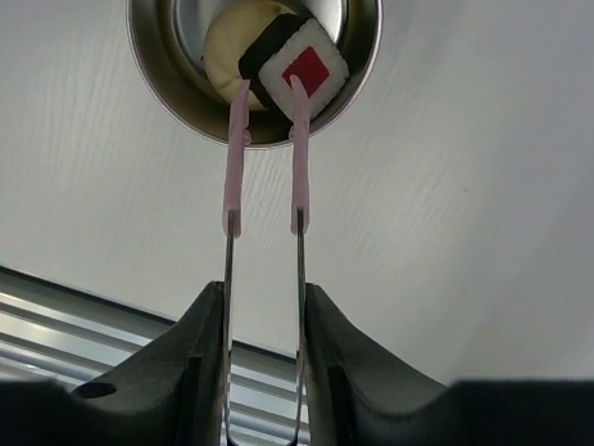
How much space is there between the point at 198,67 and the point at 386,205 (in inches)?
5.89

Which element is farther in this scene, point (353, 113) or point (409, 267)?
point (409, 267)

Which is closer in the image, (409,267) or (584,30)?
(584,30)

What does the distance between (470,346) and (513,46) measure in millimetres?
221

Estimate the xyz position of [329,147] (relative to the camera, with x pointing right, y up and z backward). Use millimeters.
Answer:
(20, 48, -322)

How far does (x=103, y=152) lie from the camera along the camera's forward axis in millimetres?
319

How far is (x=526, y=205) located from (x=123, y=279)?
0.286 meters

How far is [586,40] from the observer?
298 millimetres

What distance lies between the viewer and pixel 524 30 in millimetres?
294

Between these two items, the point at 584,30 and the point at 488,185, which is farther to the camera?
the point at 488,185

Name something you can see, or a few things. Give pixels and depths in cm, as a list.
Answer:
- lunch box [144, 4]: 23.9 cm
- red-spotted cube [304, 70]: 24.5 cm

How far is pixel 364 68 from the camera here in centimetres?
23.9

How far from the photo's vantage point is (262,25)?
0.849 ft

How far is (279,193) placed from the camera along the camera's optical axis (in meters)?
0.335

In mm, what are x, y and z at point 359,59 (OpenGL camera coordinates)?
(31, 80, -251)

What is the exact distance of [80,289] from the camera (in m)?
0.365

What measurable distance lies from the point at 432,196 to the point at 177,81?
17.9cm

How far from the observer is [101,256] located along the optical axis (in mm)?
353
